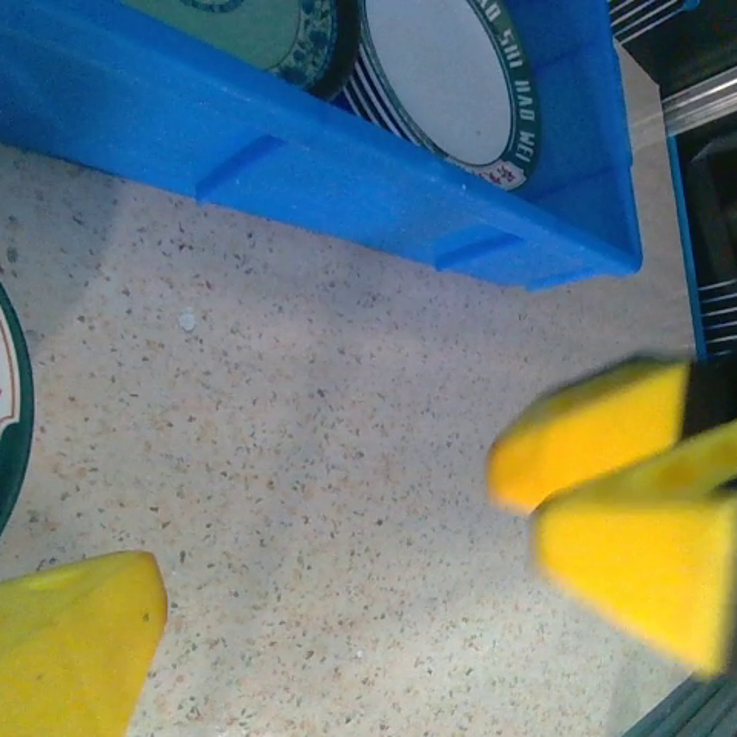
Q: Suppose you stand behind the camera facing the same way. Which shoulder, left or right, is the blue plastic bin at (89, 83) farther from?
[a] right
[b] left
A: [a]
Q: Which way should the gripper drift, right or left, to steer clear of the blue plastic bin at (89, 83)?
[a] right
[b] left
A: [a]
